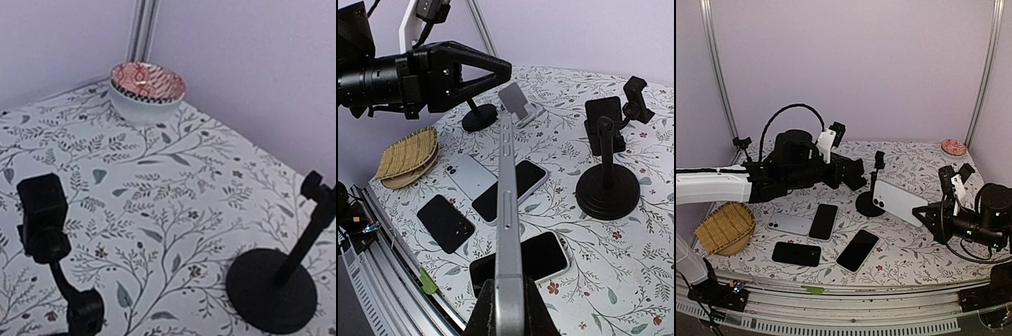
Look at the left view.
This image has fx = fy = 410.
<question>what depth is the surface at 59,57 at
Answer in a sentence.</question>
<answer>Measured from the camera, the surface at 59,57 is 26.3 in away.</answer>
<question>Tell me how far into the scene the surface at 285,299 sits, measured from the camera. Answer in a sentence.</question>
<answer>The surface at 285,299 appears at a camera distance of 16.7 in.</answer>
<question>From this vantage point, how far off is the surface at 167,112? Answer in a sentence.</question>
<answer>The surface at 167,112 has a depth from the camera of 24.4 in.</answer>
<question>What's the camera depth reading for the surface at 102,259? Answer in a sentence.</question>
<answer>In camera coordinates, the surface at 102,259 has a depth of 17.0 in.</answer>
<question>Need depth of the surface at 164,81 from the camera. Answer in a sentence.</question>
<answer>Measured from the camera, the surface at 164,81 is 26.4 in away.</answer>
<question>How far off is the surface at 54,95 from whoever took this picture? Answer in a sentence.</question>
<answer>The z-distance from the camera to the surface at 54,95 is 27.6 in.</answer>
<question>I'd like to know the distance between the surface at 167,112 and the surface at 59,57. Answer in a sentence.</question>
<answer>As the crow flies, the surface at 167,112 to the surface at 59,57 is 8.4 in.</answer>
